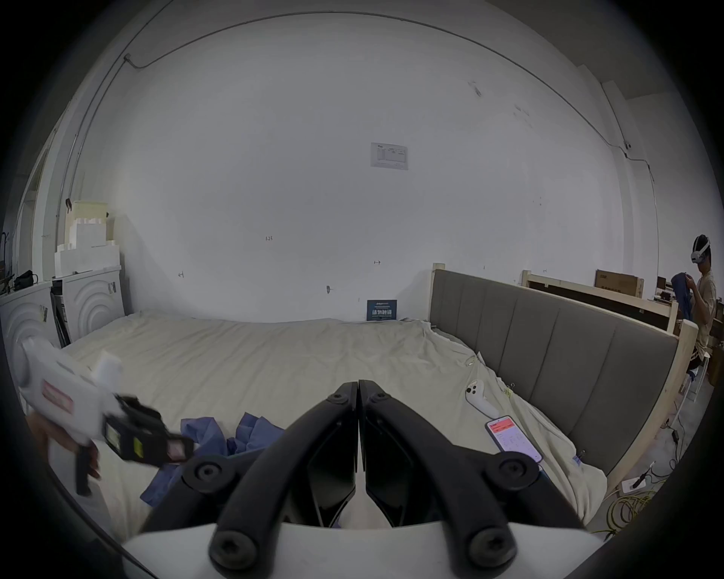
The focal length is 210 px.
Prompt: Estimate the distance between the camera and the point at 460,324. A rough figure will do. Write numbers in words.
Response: Eighty-two centimetres

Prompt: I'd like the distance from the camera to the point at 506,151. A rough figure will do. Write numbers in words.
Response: One hundred fifteen centimetres

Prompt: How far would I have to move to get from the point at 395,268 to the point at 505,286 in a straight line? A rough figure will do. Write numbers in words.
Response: Sixty-nine centimetres

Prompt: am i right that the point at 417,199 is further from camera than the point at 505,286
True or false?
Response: True

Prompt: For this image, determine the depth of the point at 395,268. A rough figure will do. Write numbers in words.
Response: One hundred twenty-one centimetres

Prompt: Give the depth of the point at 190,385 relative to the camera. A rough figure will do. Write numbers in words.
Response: Forty-six centimetres

